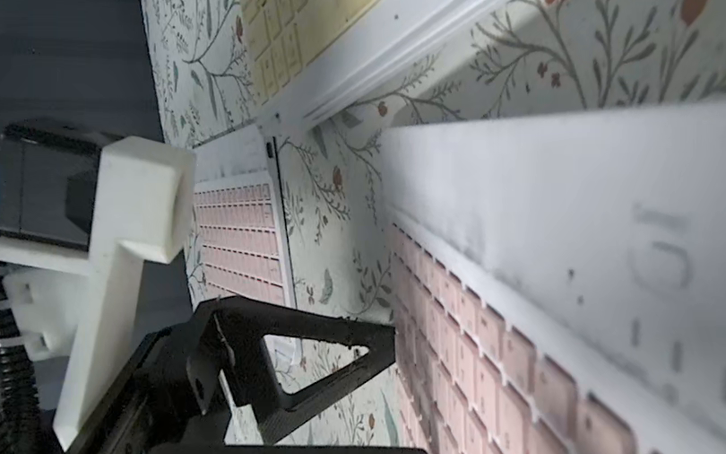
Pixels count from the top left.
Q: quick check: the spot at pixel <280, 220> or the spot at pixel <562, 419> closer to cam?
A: The spot at pixel <562, 419>.
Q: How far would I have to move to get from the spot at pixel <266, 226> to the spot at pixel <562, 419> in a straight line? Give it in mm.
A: 342 millimeters.
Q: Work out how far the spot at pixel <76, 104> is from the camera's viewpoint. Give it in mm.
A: 782 millimeters.
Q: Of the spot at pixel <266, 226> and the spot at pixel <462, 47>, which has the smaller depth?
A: The spot at pixel <462, 47>.
